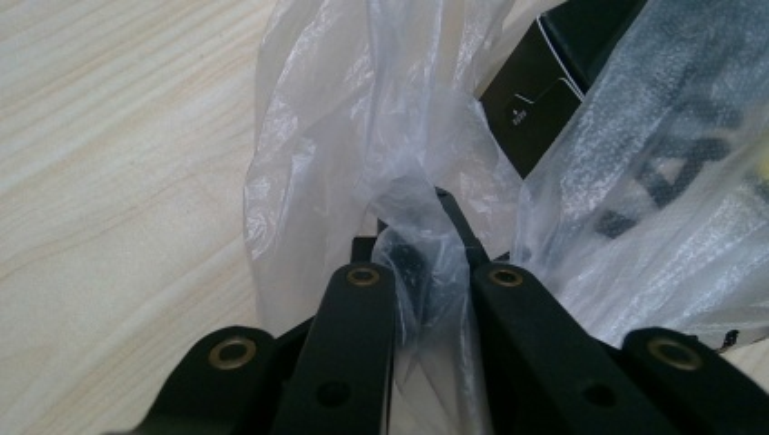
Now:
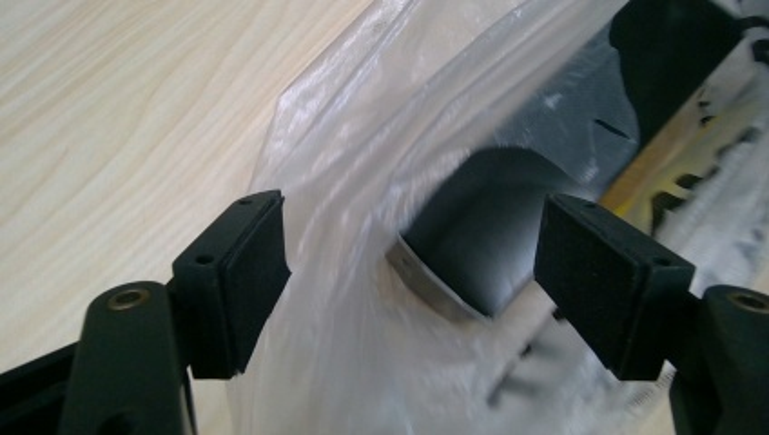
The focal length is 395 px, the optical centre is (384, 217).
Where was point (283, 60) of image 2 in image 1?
out of view
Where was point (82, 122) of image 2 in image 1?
out of view
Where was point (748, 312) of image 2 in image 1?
on the gripper
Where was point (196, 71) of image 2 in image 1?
out of view
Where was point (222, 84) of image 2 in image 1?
out of view
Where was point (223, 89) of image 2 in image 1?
out of view
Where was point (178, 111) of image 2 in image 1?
out of view
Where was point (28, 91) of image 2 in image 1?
out of view
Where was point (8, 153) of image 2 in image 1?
out of view
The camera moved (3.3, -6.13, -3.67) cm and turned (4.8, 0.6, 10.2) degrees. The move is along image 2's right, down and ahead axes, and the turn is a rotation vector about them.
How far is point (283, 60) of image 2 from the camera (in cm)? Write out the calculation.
Same point in image 1: out of view, so can't triangulate
Depth ≈ 22.5 cm
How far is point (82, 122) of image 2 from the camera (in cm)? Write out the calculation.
Same point in image 1: out of view, so can't triangulate
Depth ≈ 20.7 cm
